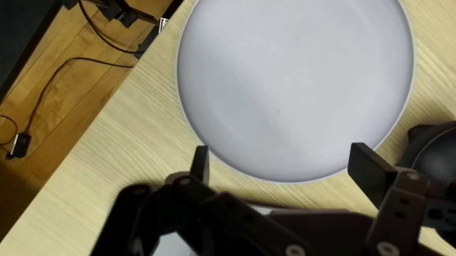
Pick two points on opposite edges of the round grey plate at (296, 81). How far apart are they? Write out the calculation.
Real span ≈ 26.4 cm
Edge pixels: (179, 91), (409, 91)
Span in the image = 409 − 179 = 230 px
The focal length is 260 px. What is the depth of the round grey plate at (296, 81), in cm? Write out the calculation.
Distance = focal length × real span ÷ span in the image = 260 × 26.4 ÷ 230 = 29.8 cm
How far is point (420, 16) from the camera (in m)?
0.280
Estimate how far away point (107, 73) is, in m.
1.084
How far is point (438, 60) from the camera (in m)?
0.290
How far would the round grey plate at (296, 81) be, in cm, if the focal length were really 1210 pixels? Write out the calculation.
Distance = focal length × real span ÷ span in the image = 1210 × 26.4 ÷ 230 = 138.9 cm
